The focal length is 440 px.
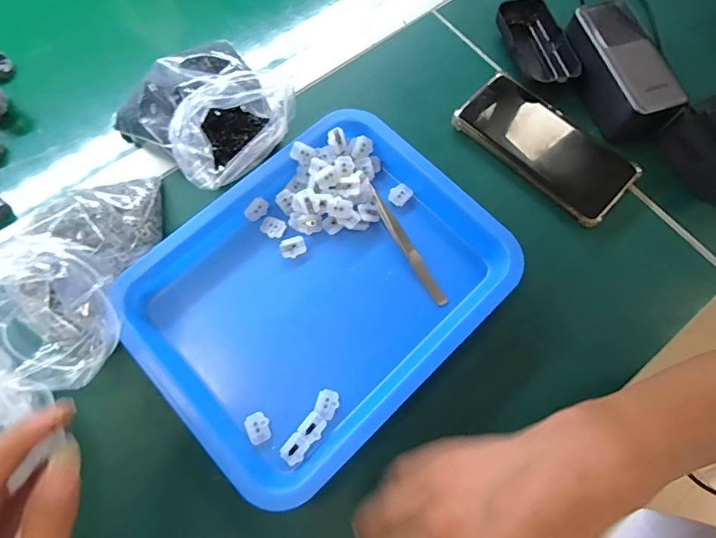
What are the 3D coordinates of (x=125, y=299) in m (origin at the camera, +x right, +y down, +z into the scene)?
(-0.187, 0.025, 0.351)

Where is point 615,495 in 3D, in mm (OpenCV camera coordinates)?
(121, 106, 205)

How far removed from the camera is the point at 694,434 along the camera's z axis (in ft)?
0.765

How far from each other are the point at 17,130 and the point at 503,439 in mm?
530

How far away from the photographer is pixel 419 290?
1.218ft

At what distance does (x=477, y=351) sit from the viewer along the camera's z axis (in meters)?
0.362

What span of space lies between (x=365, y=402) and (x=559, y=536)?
17.4cm

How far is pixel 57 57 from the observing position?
634 mm

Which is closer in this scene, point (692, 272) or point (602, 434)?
point (602, 434)

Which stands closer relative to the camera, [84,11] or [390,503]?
[390,503]

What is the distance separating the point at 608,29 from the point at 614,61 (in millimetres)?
38

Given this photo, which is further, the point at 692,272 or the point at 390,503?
the point at 692,272

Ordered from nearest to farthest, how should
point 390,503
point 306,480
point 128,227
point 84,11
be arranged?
point 390,503 → point 306,480 → point 128,227 → point 84,11

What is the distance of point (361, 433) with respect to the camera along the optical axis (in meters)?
0.333

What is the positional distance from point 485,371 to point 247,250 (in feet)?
0.750

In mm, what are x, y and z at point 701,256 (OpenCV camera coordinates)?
(309, -11, 392)

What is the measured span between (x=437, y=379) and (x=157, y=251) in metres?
0.257

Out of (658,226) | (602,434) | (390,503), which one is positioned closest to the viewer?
(602,434)

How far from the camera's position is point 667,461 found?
21.9cm

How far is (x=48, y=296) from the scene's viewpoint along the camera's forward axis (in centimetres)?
35.8

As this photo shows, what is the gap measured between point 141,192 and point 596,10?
0.458 meters

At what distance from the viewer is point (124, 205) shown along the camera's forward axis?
368 millimetres

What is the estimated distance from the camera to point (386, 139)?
15.58 inches
